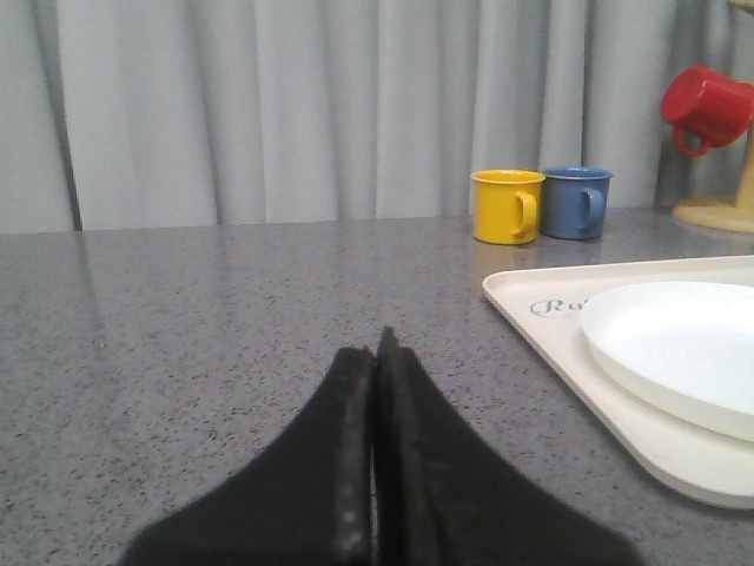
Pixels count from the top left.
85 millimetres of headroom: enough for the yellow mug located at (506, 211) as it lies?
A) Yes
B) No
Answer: A
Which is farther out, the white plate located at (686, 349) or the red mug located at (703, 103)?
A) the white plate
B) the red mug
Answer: B
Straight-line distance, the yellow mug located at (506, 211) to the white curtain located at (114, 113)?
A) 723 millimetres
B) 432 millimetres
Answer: B
